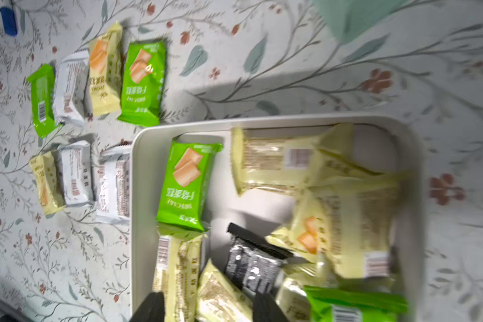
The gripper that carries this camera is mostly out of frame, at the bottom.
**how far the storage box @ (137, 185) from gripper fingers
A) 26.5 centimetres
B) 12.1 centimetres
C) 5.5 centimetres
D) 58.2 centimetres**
B

